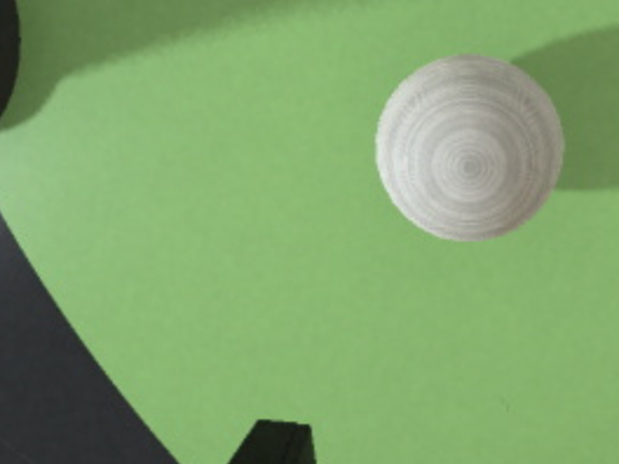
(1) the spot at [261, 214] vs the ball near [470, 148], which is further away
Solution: the spot at [261, 214]
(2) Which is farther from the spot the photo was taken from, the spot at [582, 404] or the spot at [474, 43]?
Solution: the spot at [582, 404]
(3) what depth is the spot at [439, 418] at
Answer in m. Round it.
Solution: 0.25m
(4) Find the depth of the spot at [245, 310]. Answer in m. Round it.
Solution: 0.25m
